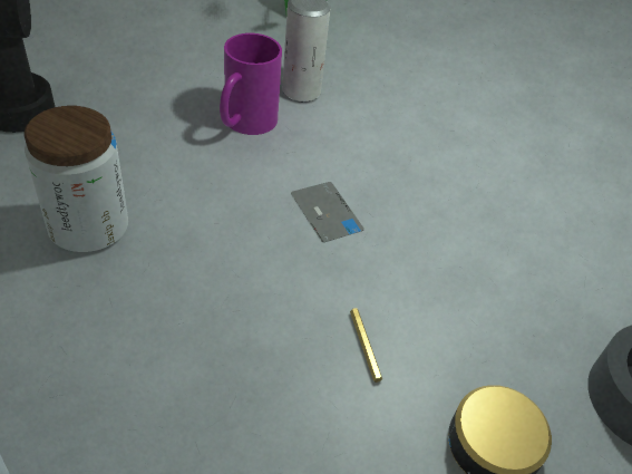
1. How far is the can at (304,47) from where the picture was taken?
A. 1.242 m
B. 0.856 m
B. 0.856 m
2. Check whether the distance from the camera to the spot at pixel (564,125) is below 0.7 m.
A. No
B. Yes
A. No
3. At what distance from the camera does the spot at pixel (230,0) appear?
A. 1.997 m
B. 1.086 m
B. 1.086 m
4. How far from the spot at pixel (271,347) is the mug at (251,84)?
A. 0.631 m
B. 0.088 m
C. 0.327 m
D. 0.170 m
C. 0.327 m
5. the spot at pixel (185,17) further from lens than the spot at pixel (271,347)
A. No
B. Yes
B. Yes
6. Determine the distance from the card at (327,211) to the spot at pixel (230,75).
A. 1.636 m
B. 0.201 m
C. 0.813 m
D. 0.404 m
B. 0.201 m
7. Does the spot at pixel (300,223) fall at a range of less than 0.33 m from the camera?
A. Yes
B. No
B. No
